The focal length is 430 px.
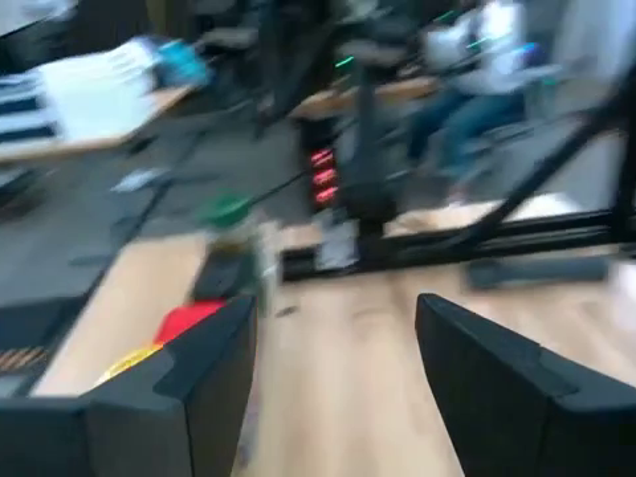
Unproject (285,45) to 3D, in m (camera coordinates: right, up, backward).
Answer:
(-0.027, 0.159, -0.353)

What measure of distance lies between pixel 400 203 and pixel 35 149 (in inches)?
88.77

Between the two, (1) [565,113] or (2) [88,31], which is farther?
(2) [88,31]

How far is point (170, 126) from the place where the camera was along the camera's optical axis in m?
5.031

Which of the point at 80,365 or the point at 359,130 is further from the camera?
the point at 359,130

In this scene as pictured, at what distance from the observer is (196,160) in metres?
4.046

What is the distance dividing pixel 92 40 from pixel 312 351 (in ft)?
17.204

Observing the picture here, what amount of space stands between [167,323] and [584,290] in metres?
0.550

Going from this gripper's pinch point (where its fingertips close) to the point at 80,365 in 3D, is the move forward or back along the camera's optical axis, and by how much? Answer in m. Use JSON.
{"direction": "forward", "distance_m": 0.246}

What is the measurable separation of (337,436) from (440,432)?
10.3 centimetres

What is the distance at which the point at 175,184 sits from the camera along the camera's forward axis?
3625mm

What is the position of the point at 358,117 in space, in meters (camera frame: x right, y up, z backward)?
(0.056, 0.170, -0.606)

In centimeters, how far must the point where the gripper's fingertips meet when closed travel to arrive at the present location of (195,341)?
4.4

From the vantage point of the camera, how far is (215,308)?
0.267 m

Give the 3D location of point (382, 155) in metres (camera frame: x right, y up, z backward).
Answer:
(0.089, 0.115, -0.605)

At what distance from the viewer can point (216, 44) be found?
0.380m

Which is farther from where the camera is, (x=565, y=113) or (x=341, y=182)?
(x=565, y=113)

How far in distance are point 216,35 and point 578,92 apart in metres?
4.011

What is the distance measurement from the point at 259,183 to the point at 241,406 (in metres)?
3.281

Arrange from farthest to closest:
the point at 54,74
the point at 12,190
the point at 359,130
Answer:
the point at 12,190 → the point at 54,74 → the point at 359,130

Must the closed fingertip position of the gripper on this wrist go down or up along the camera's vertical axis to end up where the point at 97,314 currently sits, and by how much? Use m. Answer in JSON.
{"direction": "down", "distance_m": 0.056}

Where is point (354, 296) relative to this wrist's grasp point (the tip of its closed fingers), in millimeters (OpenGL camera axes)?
(47, -65, -528)

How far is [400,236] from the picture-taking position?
0.726m

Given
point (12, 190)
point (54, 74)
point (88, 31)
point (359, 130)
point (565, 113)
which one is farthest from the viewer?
point (88, 31)

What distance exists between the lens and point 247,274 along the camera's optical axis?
31.8 centimetres

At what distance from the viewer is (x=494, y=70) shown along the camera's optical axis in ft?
7.783

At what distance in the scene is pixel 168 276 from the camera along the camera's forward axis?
46.3 cm
